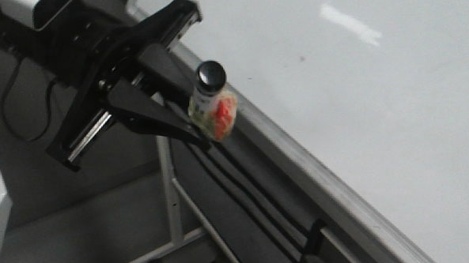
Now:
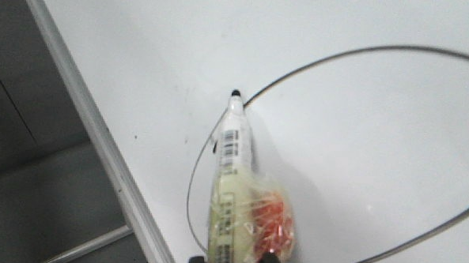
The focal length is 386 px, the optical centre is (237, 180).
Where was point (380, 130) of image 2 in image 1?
[392, 19]
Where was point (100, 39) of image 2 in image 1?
[222, 33]
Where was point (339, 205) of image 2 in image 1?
[379, 58]
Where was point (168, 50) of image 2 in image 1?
[272, 23]
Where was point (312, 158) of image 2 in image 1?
[362, 43]
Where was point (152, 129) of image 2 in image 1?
[263, 68]
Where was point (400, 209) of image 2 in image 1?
[406, 46]
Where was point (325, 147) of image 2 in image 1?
[369, 35]
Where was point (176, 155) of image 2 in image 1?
[282, 75]
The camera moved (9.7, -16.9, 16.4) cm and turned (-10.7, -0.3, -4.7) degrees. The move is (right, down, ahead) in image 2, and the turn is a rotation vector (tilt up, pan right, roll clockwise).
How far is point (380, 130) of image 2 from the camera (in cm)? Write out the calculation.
Same point in image 1: (392, 19)
Lens distortion: small
Without the rotation = (392, 19) rotated by (10.7, 0.3, 4.7) degrees = (427, -59)
Shift in y = -59 - 130 = -189 px
Pixels from centre = -59 - 180 = -239 px
Depth = (focal length · move down - pixels from centre · move ahead) / shift = (386 · (-16.9) - (-239) · 16.4) / (-189) = (-6523.4 - (-3919.6)) / (-189) = -2603.8 / (-189) = 13.8 cm
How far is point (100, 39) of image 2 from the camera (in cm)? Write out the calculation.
Same point in image 1: (222, 33)
Lens distortion: small
Without the rotation = (222, 33) rotated by (10.7, 0.3, 4.7) degrees = (239, -58)
Shift in x = 239 - 100 = 139 px
Pixels from centre = 239 - 237 = 2 px
Depth = (focal length · move right - pixels from centre · move ahead) / shift = (386 · 9.7 - 2 · 16.4) / 139 = (3744.2 - 32.8) / 139 = 3711.4 / 139 = 26.7 cm
